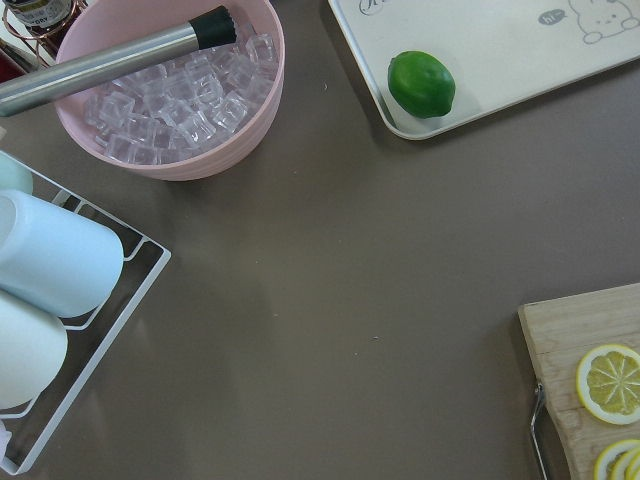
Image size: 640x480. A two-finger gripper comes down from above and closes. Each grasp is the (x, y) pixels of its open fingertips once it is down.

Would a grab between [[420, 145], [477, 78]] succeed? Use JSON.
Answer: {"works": false, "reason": "slips"}

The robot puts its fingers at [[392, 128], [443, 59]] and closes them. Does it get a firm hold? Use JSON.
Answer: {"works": true}

